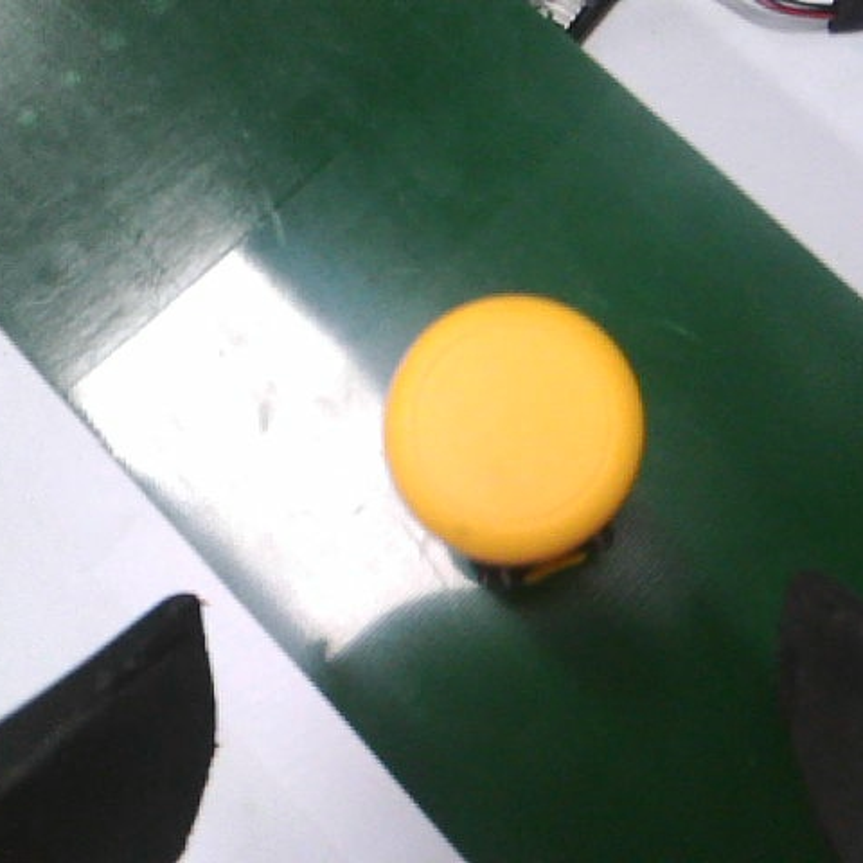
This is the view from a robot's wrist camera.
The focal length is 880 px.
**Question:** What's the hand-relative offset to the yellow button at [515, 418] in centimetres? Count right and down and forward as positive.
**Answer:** [0.1, -2.7, 1.5]

